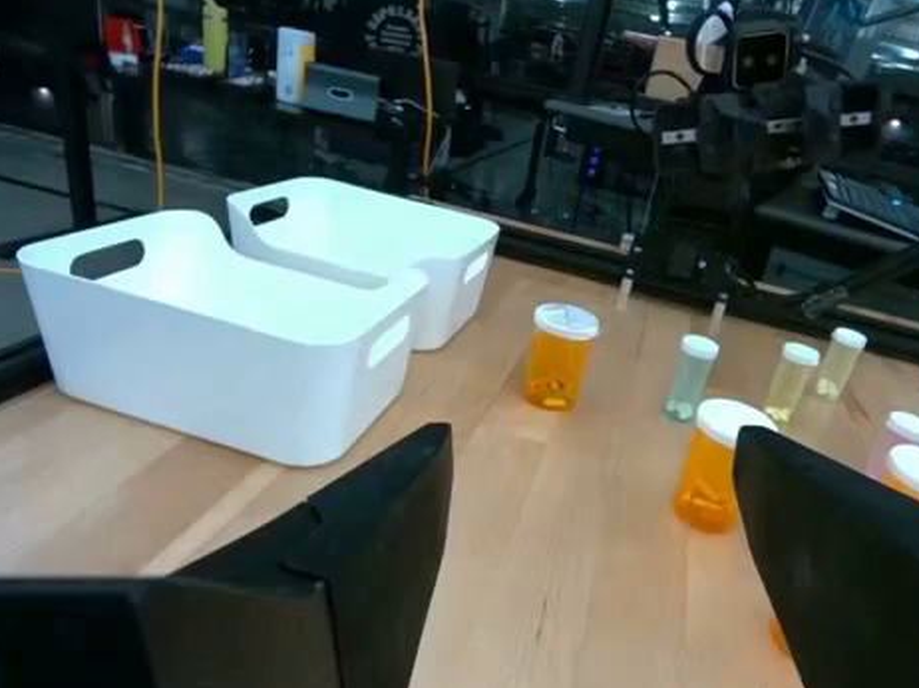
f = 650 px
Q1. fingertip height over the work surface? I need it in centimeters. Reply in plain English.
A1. The tool tip's height over the work surface is 17.5 cm.

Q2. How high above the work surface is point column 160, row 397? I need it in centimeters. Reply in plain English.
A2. Measured up from the work surface, point column 160, row 397 is at 2.0 cm.

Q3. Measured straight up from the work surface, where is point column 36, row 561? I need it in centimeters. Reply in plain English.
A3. Relative to the work surface, the height of point column 36, row 561 is 0.0 cm.

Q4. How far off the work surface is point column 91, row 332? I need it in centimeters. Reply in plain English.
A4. Point column 91, row 332 is 4.8 cm above the work surface.

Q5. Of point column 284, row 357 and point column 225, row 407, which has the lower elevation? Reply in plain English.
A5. The one that's lower is point column 225, row 407.

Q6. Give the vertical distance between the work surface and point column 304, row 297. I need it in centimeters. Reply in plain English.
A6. Point column 304, row 297 is 3.9 cm above the work surface.

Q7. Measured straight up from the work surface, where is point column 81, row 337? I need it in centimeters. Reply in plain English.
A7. Measured up from the work surface, point column 81, row 337 is at 4.3 cm.

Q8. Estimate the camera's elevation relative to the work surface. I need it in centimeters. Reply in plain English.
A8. The camera is 23.8 cm above the work surface.

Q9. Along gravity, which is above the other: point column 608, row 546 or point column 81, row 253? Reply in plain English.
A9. The one that's higher is point column 81, row 253.

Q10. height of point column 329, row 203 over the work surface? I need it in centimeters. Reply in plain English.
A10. Measured up from the work surface, point column 329, row 203 is at 5.7 cm.

